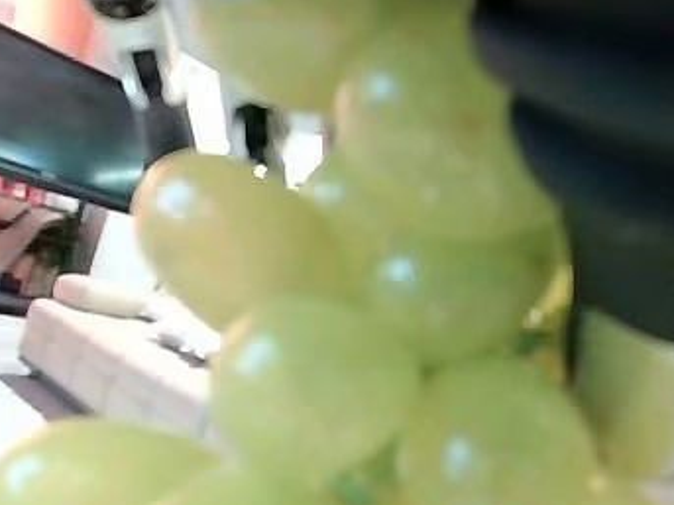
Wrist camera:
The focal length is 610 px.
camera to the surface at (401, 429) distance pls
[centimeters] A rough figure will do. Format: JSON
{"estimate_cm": 7}
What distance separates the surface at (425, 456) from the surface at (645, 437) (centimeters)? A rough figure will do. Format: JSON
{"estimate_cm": 2}
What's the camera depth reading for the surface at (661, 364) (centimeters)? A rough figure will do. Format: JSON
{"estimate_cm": 6}
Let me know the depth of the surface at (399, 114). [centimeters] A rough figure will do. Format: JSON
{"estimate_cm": 7}
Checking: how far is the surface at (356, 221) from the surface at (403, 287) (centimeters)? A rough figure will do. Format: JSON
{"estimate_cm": 1}
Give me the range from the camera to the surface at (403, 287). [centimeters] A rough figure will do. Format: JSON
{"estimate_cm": 7}
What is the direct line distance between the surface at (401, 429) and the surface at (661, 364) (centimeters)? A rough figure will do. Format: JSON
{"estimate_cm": 3}
